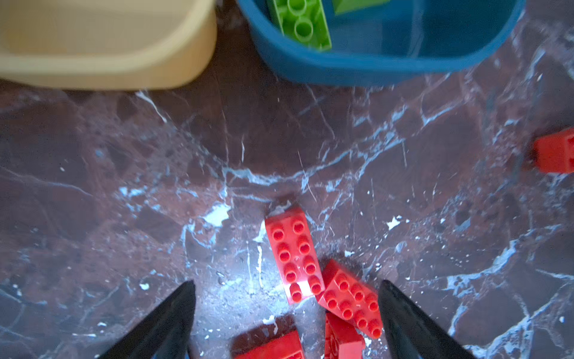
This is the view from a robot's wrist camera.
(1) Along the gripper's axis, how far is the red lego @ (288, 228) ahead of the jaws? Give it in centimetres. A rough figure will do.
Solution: 6
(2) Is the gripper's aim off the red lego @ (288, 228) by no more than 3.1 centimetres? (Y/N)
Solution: Y
